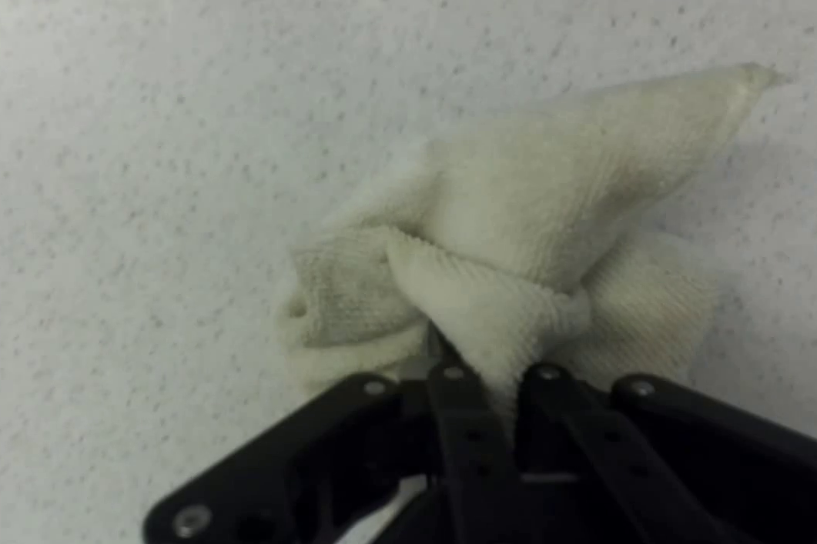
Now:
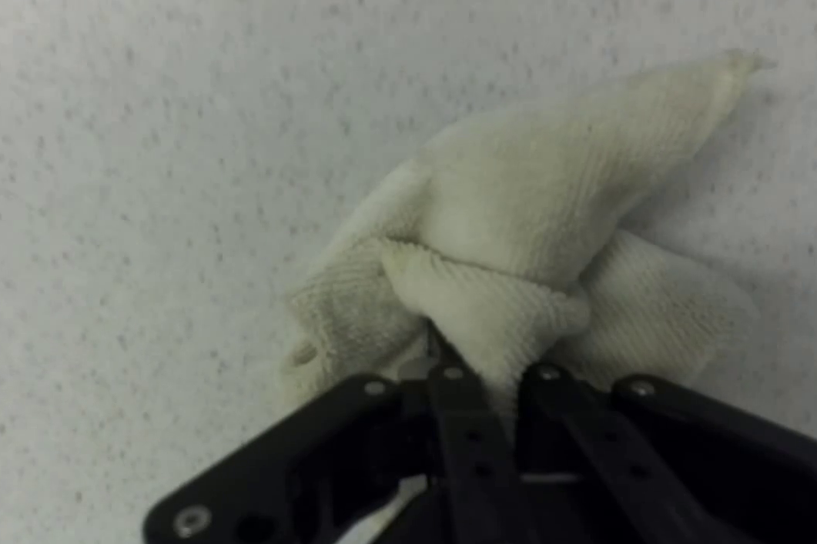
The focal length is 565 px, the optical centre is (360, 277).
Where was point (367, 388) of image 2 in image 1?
on the gripper
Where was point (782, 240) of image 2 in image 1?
out of view
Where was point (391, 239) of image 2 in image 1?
moved
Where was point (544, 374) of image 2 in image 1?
on the gripper
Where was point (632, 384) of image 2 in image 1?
on the gripper
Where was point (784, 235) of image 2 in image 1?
out of view
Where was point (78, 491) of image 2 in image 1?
out of view
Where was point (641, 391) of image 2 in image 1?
on the gripper
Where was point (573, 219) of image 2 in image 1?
moved
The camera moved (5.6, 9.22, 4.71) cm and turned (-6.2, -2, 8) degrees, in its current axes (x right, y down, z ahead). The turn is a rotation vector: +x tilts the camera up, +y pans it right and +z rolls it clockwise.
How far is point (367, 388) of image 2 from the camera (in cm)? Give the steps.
In image 1: it moves with the camera, so can't triangulate
Estimated depth ~ 11.9 cm
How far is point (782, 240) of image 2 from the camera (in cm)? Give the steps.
In image 1: out of view, so can't triangulate
Estimated depth ~ 17.4 cm
